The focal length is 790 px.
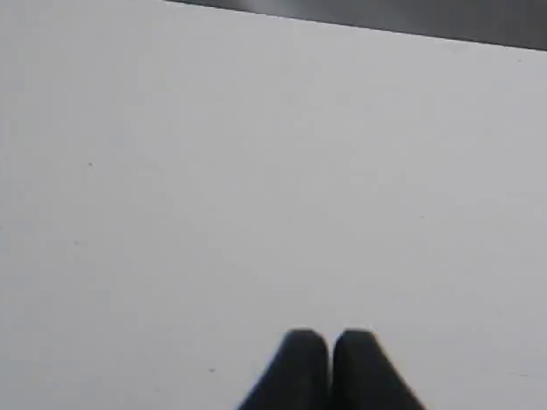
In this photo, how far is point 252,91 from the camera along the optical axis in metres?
0.564

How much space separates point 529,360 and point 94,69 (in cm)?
34.8

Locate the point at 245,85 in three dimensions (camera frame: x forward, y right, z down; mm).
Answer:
(570, -20, -86)

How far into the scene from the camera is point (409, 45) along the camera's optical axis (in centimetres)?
67.5

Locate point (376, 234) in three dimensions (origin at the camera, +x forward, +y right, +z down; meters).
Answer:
(0.442, 0.058, 0.017)

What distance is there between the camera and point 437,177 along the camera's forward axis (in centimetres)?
50.2

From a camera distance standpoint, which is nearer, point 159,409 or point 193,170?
point 159,409

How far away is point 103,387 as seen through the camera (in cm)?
32.6

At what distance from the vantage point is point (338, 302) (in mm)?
390

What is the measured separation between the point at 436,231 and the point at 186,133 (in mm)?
168

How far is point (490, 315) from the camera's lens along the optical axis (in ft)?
1.304

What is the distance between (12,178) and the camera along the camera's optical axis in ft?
1.432

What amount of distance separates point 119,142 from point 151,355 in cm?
17.5

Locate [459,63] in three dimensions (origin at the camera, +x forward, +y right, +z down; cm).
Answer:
(65.7, 15.5, -11.9)

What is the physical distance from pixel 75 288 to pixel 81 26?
296mm

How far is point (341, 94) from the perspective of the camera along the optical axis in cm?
58.2

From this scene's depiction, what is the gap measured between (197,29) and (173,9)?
1.57 inches

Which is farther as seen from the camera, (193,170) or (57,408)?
(193,170)

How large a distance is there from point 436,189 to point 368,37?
0.758 feet

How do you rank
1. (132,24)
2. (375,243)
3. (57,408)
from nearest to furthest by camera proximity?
(57,408), (375,243), (132,24)

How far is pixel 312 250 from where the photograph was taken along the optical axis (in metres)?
0.422

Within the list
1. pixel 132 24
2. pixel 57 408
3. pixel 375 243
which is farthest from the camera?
pixel 132 24

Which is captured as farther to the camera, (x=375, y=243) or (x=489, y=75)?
(x=489, y=75)
